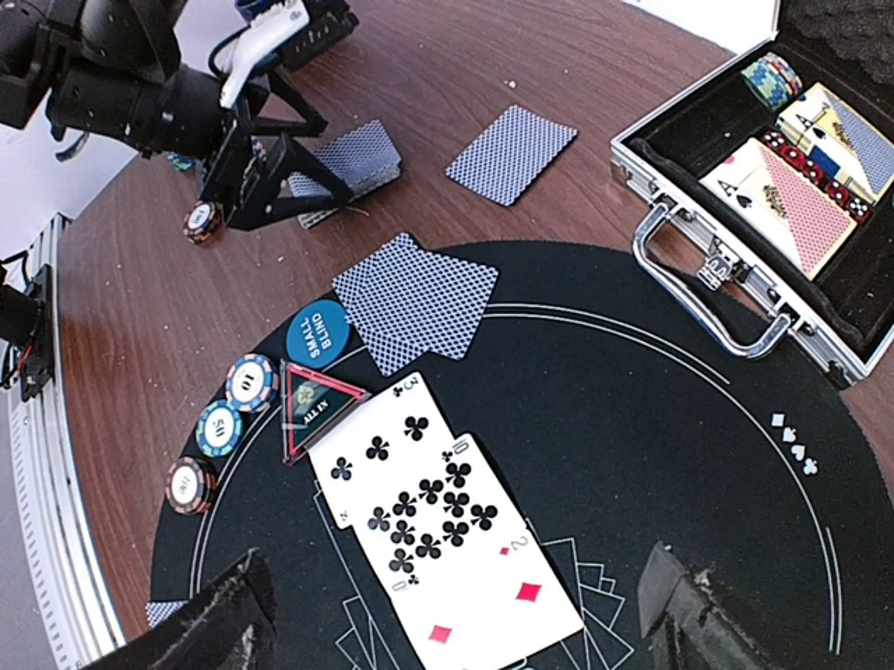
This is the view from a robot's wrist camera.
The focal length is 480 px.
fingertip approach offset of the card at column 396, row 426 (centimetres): 16.0
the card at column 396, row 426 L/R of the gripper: left
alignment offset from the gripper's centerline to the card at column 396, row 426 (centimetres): left: 3.5; down: 7.0
